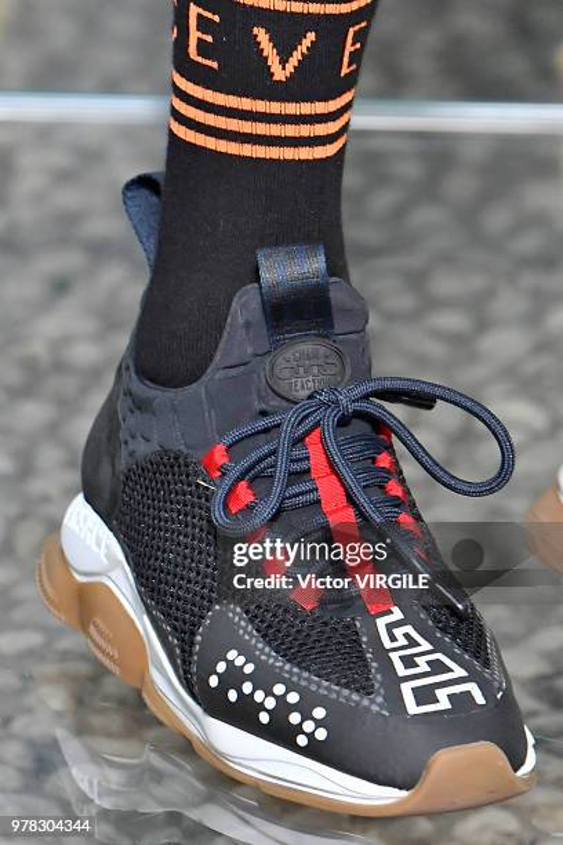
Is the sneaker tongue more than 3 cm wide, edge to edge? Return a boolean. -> true
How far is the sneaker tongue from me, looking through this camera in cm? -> 111.8 cm
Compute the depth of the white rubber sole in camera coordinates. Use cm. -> 108.4 cm
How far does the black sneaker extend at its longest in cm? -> 32.7 cm
